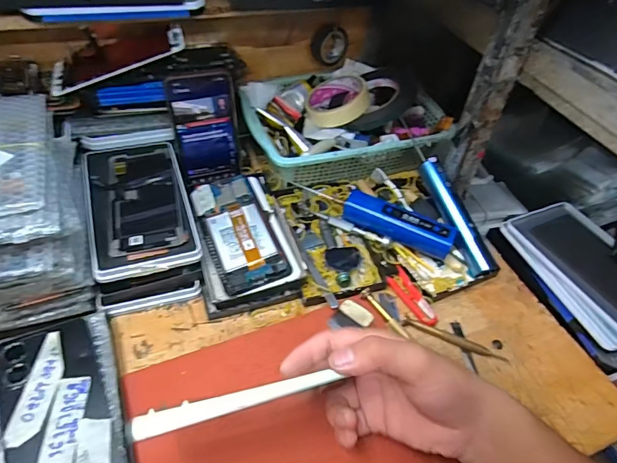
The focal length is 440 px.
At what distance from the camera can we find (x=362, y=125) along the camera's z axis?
60.3cm

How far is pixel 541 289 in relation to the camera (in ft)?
1.60

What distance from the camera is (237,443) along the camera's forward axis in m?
0.36

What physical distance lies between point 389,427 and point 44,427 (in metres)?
0.27

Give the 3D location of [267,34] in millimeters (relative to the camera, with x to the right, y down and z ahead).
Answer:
(-54, -259, 578)

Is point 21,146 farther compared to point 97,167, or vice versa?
point 97,167

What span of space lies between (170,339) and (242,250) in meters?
0.11

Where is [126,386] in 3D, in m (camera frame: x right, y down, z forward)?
(-0.159, 0.135, 0.396)

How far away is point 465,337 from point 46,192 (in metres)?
0.41

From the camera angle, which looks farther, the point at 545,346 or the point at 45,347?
the point at 545,346

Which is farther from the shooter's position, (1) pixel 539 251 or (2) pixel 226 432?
(1) pixel 539 251

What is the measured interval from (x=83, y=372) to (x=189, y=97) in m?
0.30

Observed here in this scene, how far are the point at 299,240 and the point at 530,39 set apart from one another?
1.034 feet

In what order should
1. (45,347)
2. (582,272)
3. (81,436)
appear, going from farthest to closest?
1. (582,272)
2. (45,347)
3. (81,436)

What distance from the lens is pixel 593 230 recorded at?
513 mm

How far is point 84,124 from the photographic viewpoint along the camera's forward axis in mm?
498

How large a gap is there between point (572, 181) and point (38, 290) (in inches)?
30.36

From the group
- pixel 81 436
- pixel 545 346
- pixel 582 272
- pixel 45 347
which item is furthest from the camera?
pixel 582 272

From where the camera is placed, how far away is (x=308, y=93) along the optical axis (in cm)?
62.9

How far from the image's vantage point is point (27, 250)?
36.7 centimetres

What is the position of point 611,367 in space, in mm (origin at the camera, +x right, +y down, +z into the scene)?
(298, 134, 433)

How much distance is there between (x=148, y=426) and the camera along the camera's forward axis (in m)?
0.28

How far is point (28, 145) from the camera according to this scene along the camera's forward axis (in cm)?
39.8
